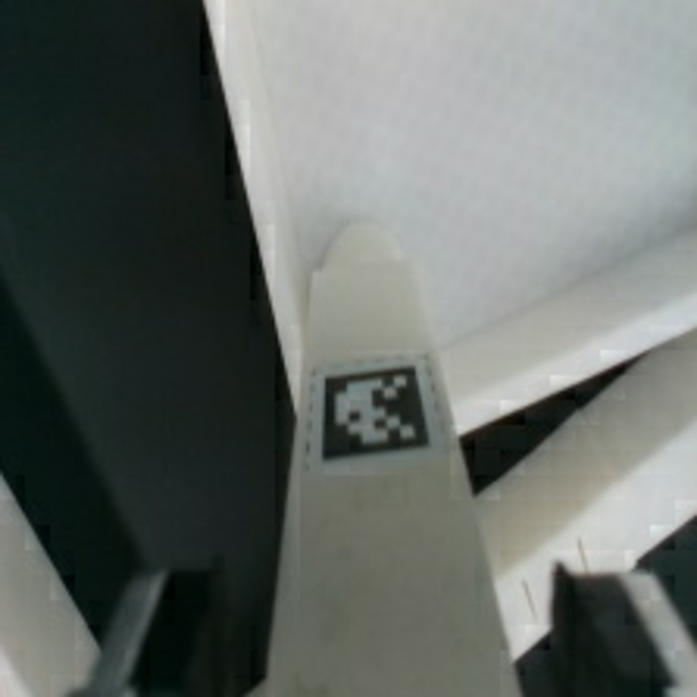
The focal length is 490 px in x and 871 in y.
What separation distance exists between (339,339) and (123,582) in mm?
142

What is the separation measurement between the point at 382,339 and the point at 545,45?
0.295 ft

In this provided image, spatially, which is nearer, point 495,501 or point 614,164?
point 614,164

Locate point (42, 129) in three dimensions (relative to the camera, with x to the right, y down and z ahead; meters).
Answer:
(-0.102, -0.041, 0.165)

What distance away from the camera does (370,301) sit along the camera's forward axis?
0.412 ft

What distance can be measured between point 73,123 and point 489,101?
0.450ft

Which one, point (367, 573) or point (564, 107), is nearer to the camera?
point (367, 573)

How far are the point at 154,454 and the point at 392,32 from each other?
0.412 feet

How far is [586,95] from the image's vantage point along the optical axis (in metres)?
0.162

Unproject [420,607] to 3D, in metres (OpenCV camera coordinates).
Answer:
(0.010, 0.020, 0.066)

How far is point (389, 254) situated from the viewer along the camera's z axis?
0.553ft

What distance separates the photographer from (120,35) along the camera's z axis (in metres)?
0.159

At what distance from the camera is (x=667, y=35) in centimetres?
15.8

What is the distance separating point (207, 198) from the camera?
0.171 metres

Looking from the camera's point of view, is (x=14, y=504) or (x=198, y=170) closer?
(x=198, y=170)

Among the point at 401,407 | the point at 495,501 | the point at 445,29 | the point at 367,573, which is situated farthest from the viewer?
the point at 495,501

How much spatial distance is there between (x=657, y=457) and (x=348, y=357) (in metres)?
0.114

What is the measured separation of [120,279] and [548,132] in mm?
151

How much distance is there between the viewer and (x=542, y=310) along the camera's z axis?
171 mm

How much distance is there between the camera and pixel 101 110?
164 millimetres

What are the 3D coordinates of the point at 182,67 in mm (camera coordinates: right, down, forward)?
(-54, -51, 161)

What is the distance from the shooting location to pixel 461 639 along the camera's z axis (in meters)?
0.063

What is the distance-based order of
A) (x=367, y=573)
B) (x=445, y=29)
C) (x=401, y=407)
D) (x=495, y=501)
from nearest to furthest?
(x=367, y=573), (x=401, y=407), (x=445, y=29), (x=495, y=501)
